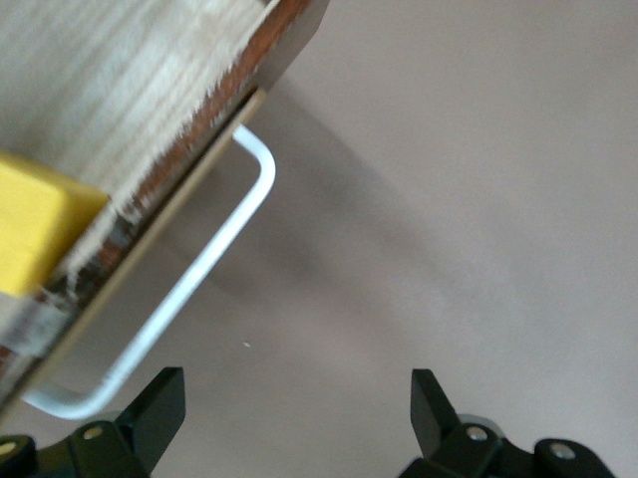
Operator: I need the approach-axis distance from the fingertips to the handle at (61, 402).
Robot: 0.7 in
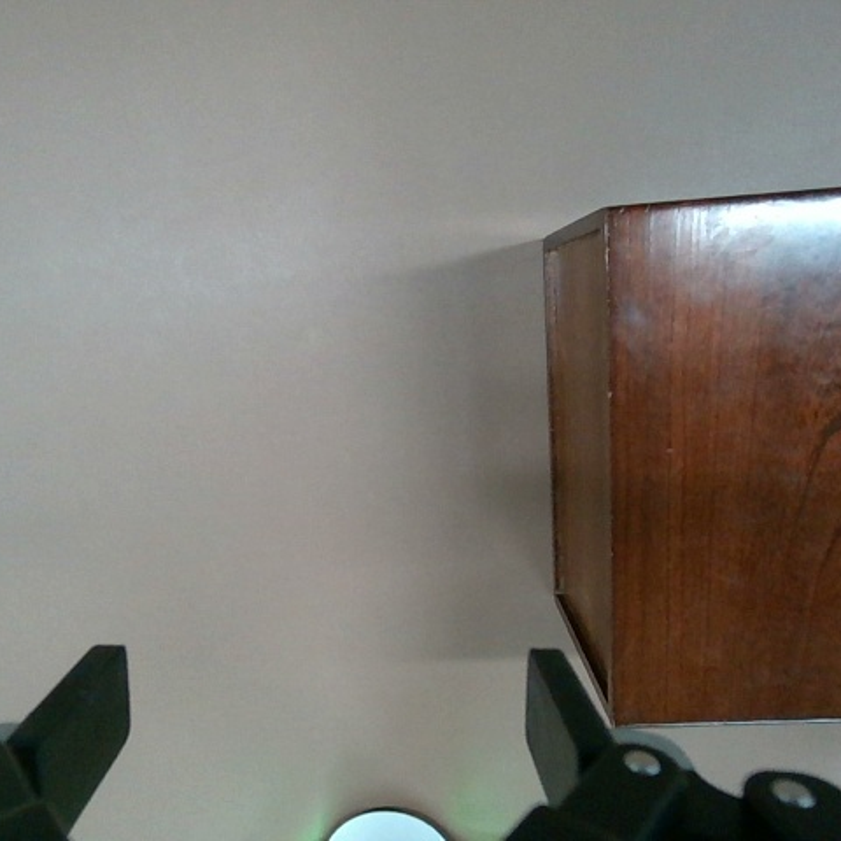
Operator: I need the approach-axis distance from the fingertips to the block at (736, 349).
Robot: 10.0 in
